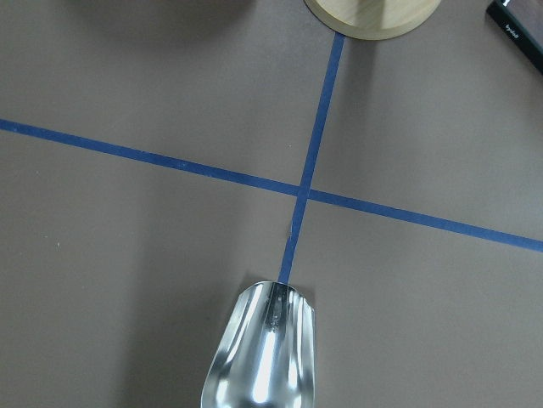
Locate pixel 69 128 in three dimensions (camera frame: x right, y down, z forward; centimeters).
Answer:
(-19.7, -7.2, 38.1)

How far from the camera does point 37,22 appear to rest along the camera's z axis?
1.258 feet

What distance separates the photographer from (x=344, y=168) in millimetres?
380

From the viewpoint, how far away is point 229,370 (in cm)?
34.9

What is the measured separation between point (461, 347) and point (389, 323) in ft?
0.24

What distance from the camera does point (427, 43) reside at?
382 millimetres

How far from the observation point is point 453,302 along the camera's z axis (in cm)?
37.7

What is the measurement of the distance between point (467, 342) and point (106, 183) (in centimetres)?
38.0

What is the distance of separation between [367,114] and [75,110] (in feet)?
0.93

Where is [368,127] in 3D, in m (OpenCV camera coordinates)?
(0.093, -0.072, 0.380)

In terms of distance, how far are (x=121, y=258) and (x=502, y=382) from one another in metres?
0.39

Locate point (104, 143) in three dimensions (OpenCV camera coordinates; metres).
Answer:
(-0.163, -0.058, 0.380)

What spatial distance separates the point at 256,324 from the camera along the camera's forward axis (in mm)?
359

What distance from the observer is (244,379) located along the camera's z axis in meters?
0.35

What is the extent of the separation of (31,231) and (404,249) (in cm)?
36.1

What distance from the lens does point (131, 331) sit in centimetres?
37.8

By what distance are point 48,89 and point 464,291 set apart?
448 mm

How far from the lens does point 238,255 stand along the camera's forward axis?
0.38m
